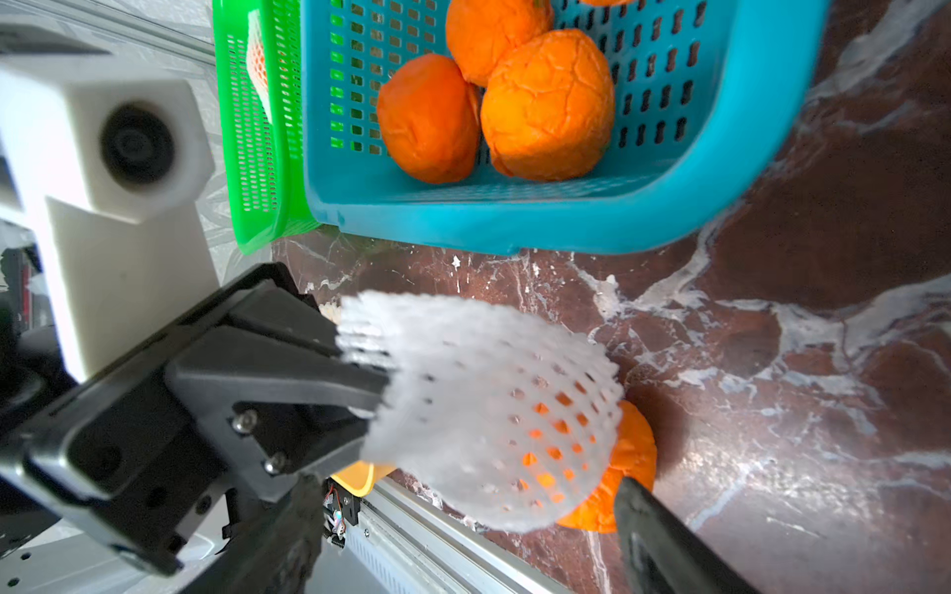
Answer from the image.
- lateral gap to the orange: 7.7 centimeters to the right
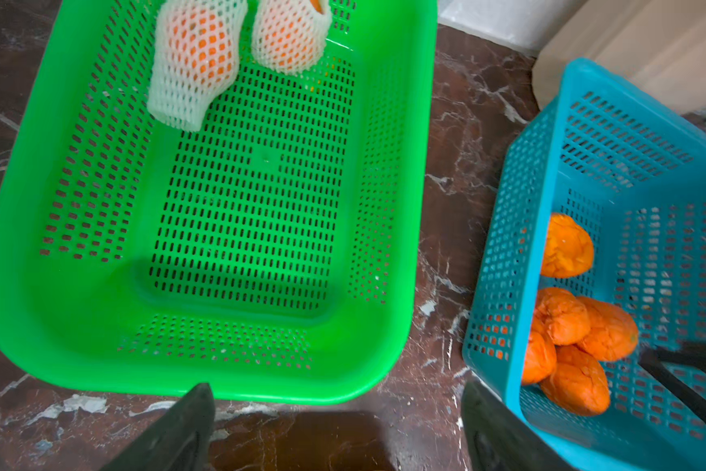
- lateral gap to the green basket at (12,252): 18.2 centimeters to the left
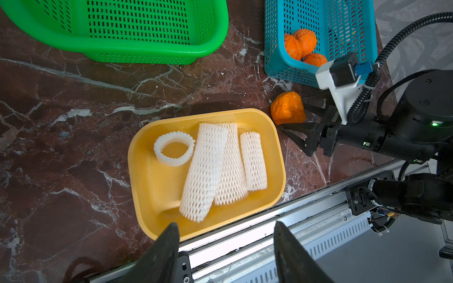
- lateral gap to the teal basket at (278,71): 11.3 centimeters to the right
